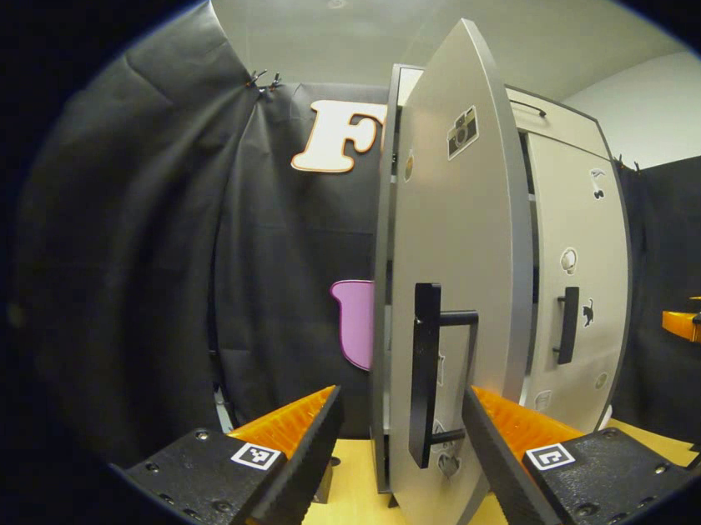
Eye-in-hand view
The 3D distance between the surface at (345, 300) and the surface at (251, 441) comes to 65.0 cm.
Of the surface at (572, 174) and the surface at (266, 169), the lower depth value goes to the surface at (572, 174).
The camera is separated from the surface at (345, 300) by 72.9 cm.
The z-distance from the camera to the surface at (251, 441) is 8.1 cm.
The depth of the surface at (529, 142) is 36.3 cm.
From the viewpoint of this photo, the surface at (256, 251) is 71.8 cm away.
